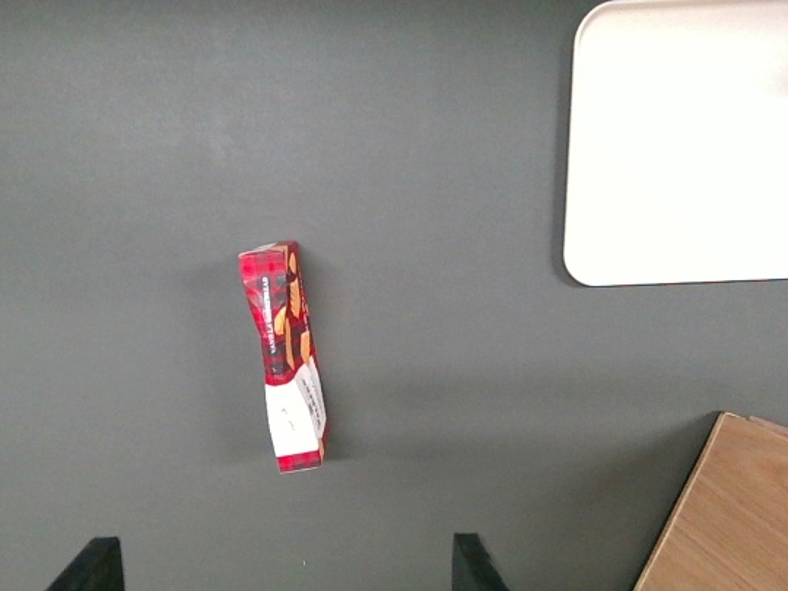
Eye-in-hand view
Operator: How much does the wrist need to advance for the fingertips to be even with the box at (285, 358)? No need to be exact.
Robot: 37 cm
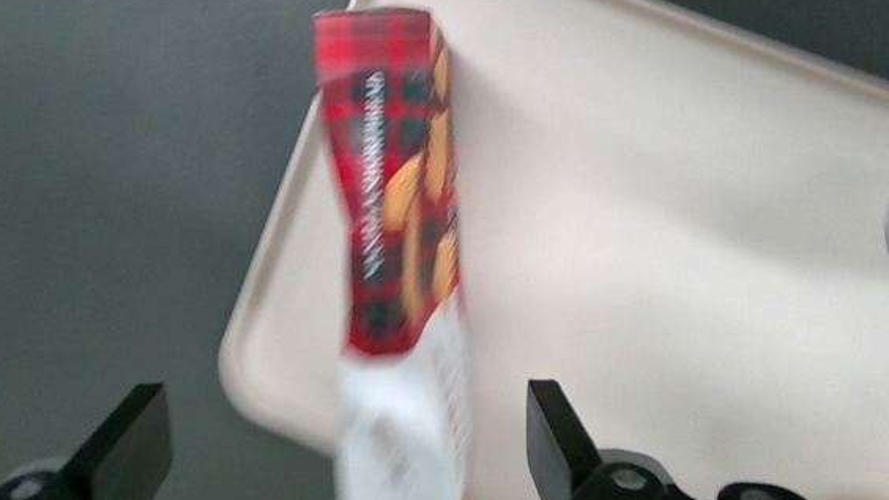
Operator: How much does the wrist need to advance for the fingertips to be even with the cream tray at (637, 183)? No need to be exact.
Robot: 14 cm
